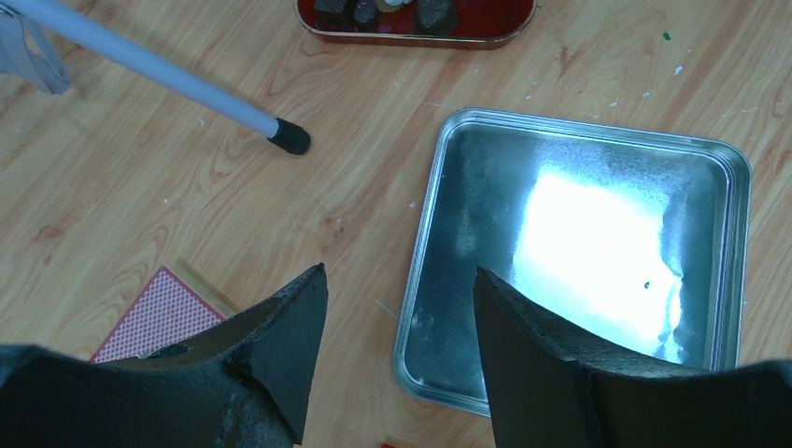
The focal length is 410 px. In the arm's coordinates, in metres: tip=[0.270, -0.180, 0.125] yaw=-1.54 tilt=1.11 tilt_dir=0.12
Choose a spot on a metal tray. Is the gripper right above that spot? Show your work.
Metal tray: pixel (598, 210)
Spot straight below the gripper: (431, 291)
Error right in the picture ≈ 0.106 m
Error up in the picture ≈ 0.051 m
Picture right, in the arm's axes = (cos(yaw), sin(yaw)) = (cos(-1.54), sin(-1.54)) = (0.031, -1.000)
Picture up, in the arm's axes = (-sin(yaw), cos(yaw)) = (1.000, 0.031)
Move = error right × picture right + error up × picture up = 0.106 × (0.031, -1.000) + 0.051 × (1.000, 0.031) = (0.054, -0.104) m
Goal = tip + move = (0.270, -0.180) + (0.054, -0.104) = (0.324, -0.284) m
Distance to move = √(0.054² + (-0.104)²) = 0.117 m
Lined up (within 0.02 m)? 0.117 ≥ 0.02, so no
